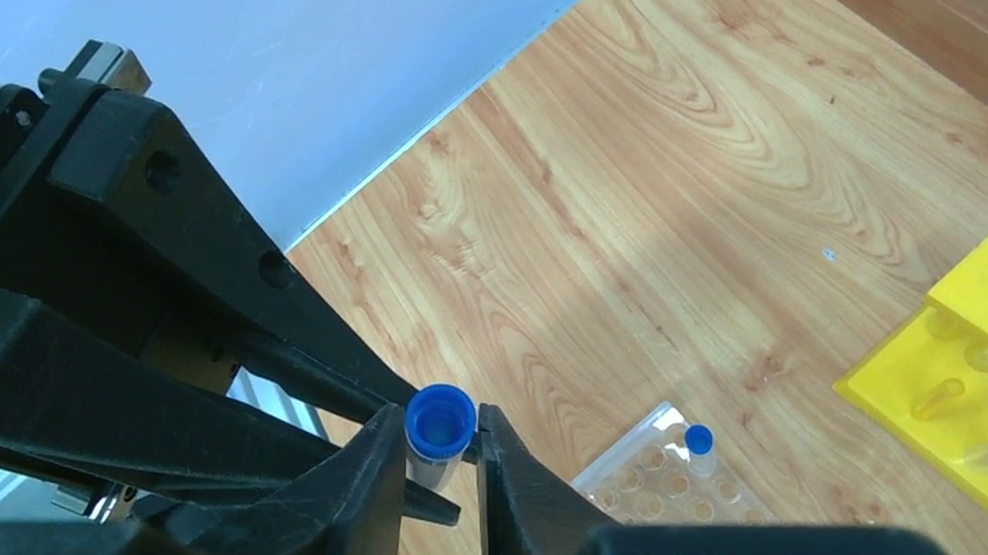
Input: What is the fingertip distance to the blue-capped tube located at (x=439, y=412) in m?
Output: 0.020
